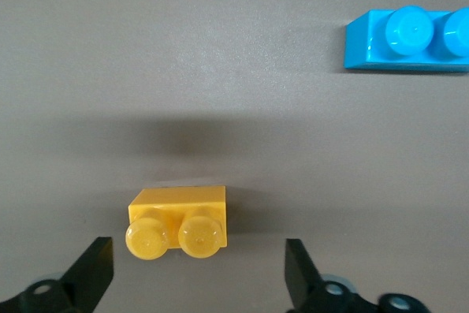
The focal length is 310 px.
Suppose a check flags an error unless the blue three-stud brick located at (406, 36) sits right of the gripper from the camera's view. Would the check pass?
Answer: Yes
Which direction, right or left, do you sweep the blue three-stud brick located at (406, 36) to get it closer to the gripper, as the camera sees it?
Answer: Left
